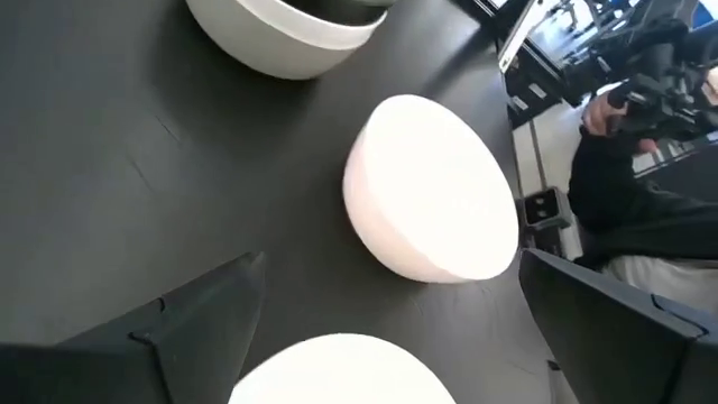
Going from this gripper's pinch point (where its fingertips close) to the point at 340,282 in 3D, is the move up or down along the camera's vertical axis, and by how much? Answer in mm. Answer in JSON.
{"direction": "down", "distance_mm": 37}

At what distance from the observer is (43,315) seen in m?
0.17

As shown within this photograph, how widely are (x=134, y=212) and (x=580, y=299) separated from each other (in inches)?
8.64

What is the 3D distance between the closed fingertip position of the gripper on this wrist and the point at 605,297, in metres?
0.05

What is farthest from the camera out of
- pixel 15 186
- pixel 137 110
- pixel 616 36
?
pixel 616 36

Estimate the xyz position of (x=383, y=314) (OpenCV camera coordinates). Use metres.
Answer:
(0.016, 0.084, 0.278)

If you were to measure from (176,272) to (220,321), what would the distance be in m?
0.15

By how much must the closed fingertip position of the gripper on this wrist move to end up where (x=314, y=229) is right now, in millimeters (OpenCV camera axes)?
(-45, -1, 163)

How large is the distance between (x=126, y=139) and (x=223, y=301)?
0.624ft

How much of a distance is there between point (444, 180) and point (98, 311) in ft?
0.92

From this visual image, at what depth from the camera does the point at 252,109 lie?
28.5 centimetres

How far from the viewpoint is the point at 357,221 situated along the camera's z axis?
0.891ft

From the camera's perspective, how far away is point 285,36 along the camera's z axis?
247 mm

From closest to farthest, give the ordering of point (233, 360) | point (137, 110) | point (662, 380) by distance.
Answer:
point (662, 380), point (233, 360), point (137, 110)

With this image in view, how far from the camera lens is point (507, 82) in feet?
2.59

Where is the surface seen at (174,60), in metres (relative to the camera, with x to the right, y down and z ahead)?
(-0.136, -0.106, 0.261)

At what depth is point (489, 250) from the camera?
29.7 cm

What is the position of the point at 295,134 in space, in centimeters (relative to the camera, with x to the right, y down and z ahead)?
(-5.5, -5.9, 30.0)

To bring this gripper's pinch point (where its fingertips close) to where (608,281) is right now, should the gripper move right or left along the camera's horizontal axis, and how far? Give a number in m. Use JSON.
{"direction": "right", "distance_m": 0.046}

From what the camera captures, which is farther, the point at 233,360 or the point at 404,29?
the point at 404,29

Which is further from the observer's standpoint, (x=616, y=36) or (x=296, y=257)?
(x=616, y=36)

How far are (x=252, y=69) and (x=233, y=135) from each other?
2.38 inches

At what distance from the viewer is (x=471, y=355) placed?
12.37 inches

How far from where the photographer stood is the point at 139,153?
0.727 feet

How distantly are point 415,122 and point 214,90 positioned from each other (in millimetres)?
169

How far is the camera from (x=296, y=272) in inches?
9.86

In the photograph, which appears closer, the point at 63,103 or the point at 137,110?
the point at 63,103
